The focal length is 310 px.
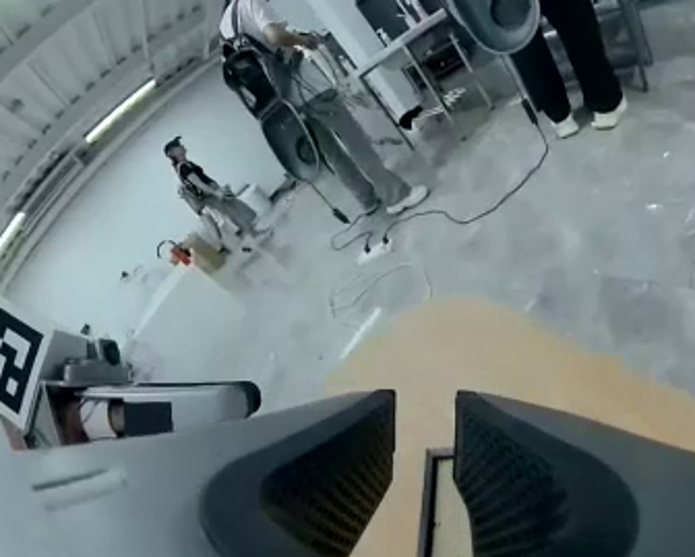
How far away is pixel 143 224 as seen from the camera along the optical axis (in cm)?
492.3

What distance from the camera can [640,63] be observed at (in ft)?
2.790

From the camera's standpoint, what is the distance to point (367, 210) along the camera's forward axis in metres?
2.084

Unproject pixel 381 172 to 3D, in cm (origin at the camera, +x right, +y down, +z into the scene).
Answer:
(18.5, -61.6, 176.3)

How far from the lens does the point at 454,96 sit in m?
1.900

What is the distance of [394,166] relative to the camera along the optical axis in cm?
244.4

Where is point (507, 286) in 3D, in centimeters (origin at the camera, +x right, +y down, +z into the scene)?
(52.4, 3.4, 94.2)

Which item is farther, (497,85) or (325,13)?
(325,13)

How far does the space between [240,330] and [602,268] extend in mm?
2411

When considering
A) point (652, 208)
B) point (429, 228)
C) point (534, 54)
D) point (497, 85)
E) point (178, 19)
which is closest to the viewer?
point (652, 208)

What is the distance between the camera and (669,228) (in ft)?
1.926

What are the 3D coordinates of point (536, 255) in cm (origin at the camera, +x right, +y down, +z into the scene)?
(63.0, -7.0, 92.0)

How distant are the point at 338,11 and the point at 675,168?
2710 mm

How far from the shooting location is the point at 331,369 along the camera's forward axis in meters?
1.376

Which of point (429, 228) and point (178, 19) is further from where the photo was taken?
point (178, 19)

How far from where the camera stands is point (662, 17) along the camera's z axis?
75.3cm

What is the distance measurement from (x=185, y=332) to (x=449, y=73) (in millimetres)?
3026

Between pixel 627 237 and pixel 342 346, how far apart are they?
3.938 feet

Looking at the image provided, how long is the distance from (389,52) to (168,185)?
4575mm

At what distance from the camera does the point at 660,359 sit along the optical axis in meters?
0.477

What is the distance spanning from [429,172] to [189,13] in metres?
4.093

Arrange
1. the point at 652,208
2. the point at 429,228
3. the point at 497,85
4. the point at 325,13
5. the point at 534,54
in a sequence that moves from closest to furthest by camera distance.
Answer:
the point at 652,208 < the point at 534,54 < the point at 429,228 < the point at 497,85 < the point at 325,13

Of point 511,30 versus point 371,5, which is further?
point 371,5
